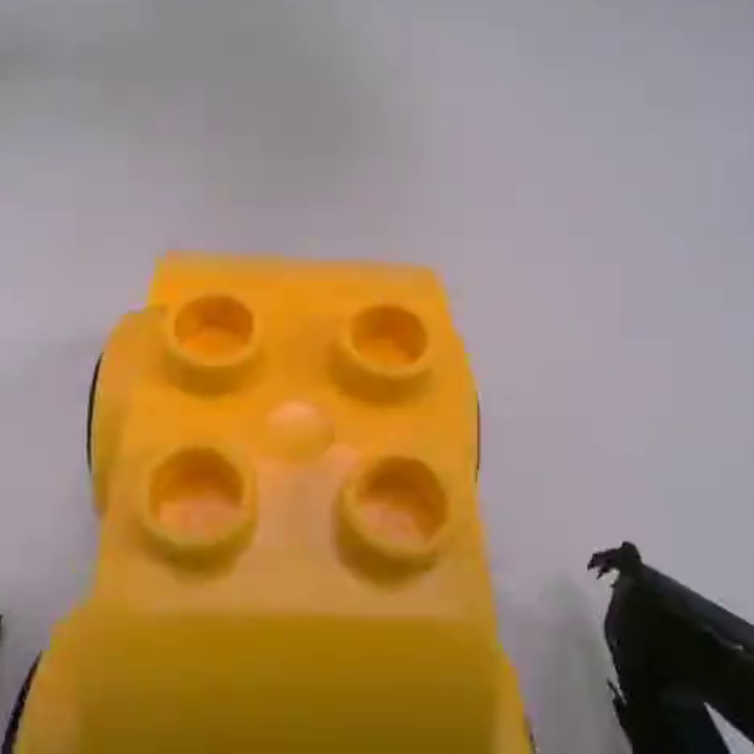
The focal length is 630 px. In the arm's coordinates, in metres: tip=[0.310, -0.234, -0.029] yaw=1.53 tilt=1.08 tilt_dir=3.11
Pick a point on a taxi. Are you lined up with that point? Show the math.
Taxi: pixel (293, 512)
Going straight down, the gripper lands at: (300, 601)
Gap right in the picture ≈ 0.000 m
Gap up in the picture ≈ -0.001 m
Picture right, in the arm's axes = (cos(yaw), sin(yaw)) = (cos(1.53), sin(1.53)) = (0.041, 0.999)
Picture up, in the arm's axes = (-sin(yaw), cos(yaw)) = (-0.999, 0.041)
Move = gap right × picture right + gap up × picture up = 0.000 × (0.041, 0.999) + (-0.001) × (-0.999, 0.041) = (0.001, 0.000) m
New position = tip + move = (0.310, -0.234) + (0.001, 0.000) = (0.311, -0.234) m
Length of the move = √(0.001² + 0.000²) = 0.001 m
Lined up (within 0.02 m)? 0.001 < 0.02, so yes
